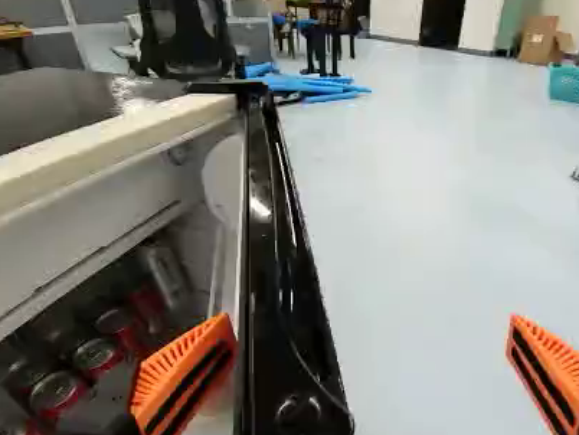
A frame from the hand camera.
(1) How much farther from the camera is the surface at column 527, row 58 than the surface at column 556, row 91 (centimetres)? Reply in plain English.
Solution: By about 159 cm.
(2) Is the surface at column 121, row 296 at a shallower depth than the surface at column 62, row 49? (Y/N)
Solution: Y.
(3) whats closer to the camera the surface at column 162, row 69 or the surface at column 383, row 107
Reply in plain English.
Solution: That's the surface at column 162, row 69.
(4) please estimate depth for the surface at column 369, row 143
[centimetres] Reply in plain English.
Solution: The surface at column 369, row 143 sits about 248 cm away.
